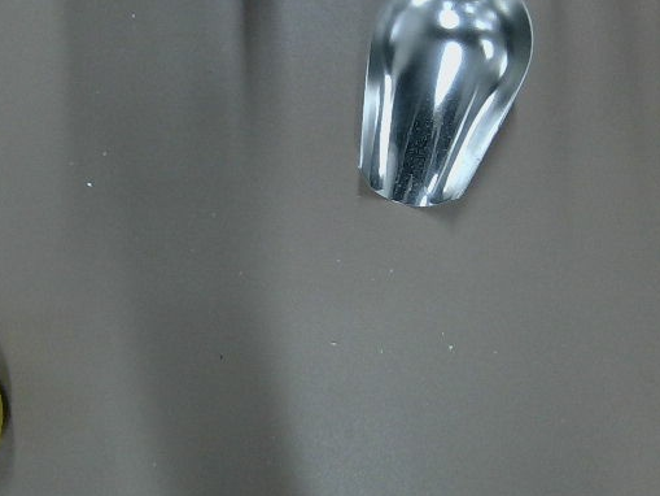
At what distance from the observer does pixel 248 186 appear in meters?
0.405

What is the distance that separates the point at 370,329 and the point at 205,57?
21.6 cm

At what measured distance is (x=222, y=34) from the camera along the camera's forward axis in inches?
15.80

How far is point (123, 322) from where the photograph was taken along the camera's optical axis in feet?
1.337

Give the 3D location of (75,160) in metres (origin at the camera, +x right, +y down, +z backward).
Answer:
(-0.175, -0.060, -0.403)

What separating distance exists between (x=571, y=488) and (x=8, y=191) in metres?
0.433

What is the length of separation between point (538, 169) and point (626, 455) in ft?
0.658

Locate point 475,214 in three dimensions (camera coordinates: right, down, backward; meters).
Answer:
(0.098, -0.022, -0.408)

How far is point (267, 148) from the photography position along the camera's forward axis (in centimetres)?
40.5

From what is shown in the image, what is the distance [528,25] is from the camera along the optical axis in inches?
14.32

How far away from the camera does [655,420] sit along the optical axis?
1.362 feet

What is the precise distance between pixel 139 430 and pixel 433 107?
11.49 inches

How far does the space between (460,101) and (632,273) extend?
0.540ft

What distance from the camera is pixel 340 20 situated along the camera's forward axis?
0.402 meters

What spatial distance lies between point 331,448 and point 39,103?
0.309 metres

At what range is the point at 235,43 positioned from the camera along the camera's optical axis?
1.318 ft

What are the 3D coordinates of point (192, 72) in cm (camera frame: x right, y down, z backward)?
(-9.4, -12.0, -40.2)

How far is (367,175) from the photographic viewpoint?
392mm
